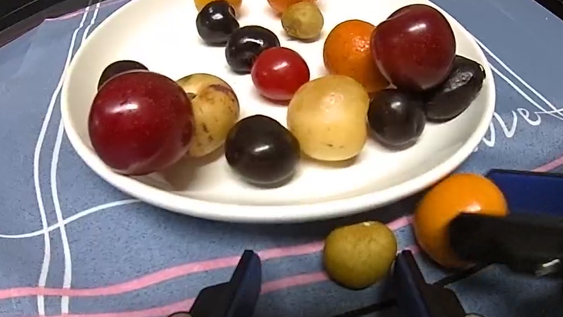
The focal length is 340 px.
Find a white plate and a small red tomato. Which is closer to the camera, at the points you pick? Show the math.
White plate: pixel (154, 31), depth ≈ 21.1 cm
Small red tomato: pixel (281, 72), depth ≈ 16.6 cm
Depths: 16.6 < 21.1
Closer to the camera: small red tomato
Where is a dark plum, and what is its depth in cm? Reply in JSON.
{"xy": [247, 41], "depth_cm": 18.1}
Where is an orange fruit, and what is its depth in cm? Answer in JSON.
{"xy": [457, 194], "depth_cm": 12.0}
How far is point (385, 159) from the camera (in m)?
0.162
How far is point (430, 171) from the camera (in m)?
0.123
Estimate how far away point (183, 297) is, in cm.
11.7
